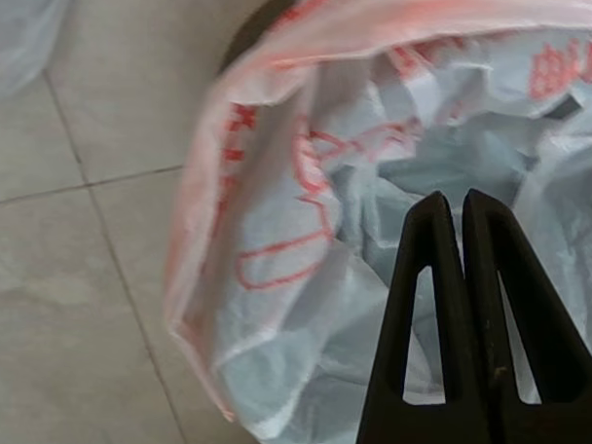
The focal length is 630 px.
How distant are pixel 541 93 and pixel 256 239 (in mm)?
120

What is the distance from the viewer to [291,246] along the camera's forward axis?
9.48 inches

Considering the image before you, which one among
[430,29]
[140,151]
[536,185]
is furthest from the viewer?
[140,151]

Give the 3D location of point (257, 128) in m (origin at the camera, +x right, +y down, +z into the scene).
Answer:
(-0.013, -0.033, 0.226)

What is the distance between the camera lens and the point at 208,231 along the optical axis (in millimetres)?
242

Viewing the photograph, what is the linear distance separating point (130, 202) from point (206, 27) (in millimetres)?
153

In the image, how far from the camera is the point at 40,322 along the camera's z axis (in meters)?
0.574

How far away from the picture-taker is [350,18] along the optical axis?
0.699 ft

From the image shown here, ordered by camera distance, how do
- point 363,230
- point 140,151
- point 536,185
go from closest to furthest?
point 536,185 < point 363,230 < point 140,151

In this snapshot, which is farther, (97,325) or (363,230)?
(97,325)

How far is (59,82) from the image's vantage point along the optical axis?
0.481 meters

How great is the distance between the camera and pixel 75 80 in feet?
1.581

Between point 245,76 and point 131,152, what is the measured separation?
0.317 m

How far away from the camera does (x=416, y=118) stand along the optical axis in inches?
9.13

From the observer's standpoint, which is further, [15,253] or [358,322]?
[15,253]

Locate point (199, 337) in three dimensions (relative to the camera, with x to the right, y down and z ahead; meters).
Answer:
(-0.039, 0.048, 0.268)

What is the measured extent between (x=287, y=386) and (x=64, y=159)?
301mm

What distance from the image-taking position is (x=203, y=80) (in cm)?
49.7

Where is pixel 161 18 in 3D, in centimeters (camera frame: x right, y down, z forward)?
(-9.3, -14.4, 47.0)

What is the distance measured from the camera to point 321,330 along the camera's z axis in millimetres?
299

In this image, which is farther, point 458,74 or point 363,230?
point 363,230

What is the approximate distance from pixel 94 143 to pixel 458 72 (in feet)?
1.161

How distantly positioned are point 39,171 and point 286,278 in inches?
12.86
